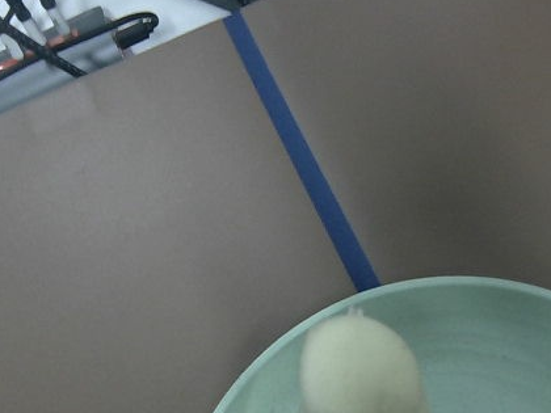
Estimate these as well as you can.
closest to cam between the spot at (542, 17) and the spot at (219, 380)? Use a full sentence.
Checking the spot at (542, 17) against the spot at (219, 380), the one with less depth is the spot at (219, 380).
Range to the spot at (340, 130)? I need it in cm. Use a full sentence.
Along the camera's viewing axis, the spot at (340, 130) is 27.6 centimetres out.
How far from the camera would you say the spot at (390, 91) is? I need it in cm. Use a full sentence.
The camera sees the spot at (390, 91) at a depth of 28.0 centimetres.
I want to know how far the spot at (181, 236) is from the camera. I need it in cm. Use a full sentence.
The distance between the lens and the spot at (181, 236) is 26.6 centimetres.
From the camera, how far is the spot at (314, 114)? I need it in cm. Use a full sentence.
Seen from the camera, the spot at (314, 114) lies at a depth of 28.1 centimetres.
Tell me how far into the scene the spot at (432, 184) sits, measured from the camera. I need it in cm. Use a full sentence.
In this image, the depth of the spot at (432, 184) is roughly 26.0 centimetres.
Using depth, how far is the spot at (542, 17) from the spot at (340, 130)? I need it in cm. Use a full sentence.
The Euclidean distance from the spot at (542, 17) to the spot at (340, 130) measures 11.1 centimetres.
